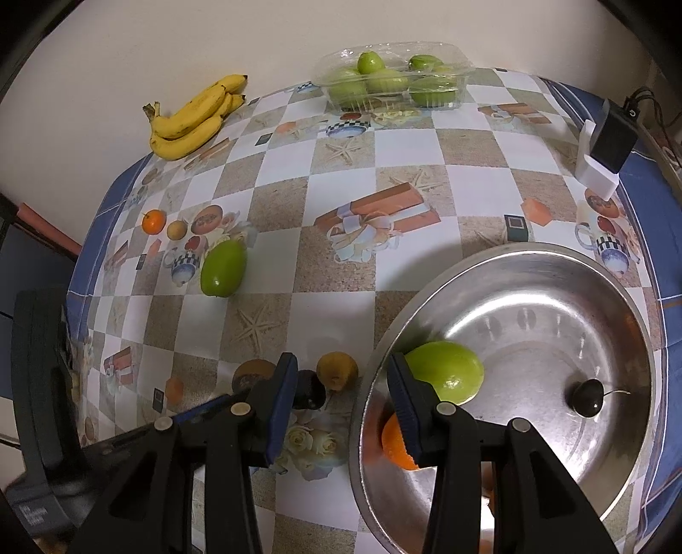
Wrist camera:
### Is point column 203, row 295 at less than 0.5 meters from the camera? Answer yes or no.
yes

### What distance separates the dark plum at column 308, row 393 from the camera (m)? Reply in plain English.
From where the picture was taken, the dark plum at column 308, row 393 is about 0.158 meters away.

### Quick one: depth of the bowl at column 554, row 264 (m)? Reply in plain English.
From where the picture was taken, the bowl at column 554, row 264 is about 0.132 meters away.

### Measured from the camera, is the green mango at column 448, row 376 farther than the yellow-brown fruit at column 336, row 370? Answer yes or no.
no

